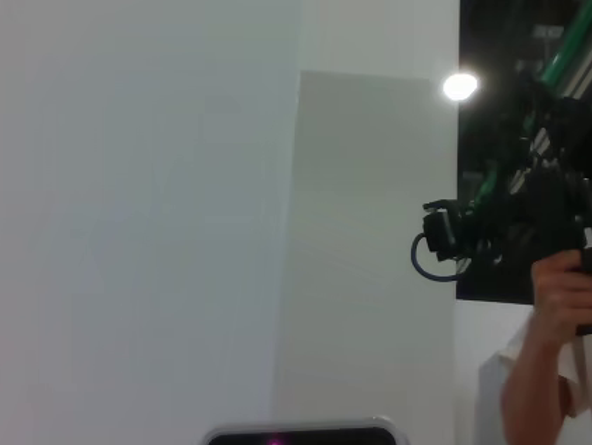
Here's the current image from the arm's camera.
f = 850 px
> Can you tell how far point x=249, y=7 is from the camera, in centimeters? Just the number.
106.5
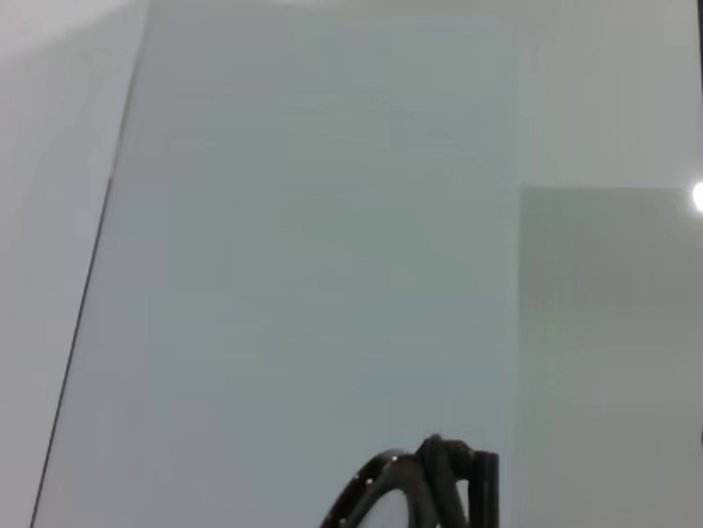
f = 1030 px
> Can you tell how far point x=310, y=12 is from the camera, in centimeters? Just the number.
111.2
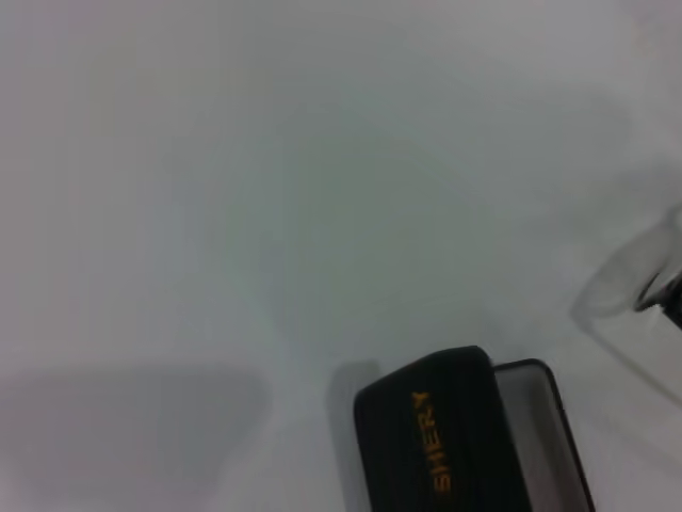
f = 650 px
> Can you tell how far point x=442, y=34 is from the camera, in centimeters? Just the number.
33.6
